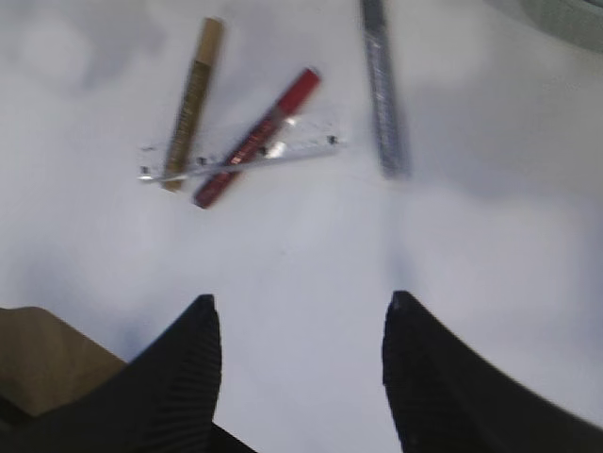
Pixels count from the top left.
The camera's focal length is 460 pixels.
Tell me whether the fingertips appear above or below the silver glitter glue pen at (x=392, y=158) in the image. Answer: below
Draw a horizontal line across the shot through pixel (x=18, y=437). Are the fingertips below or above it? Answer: above
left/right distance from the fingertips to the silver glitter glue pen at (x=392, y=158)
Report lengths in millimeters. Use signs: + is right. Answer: +63
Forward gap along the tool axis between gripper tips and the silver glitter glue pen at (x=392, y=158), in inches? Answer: 7.1
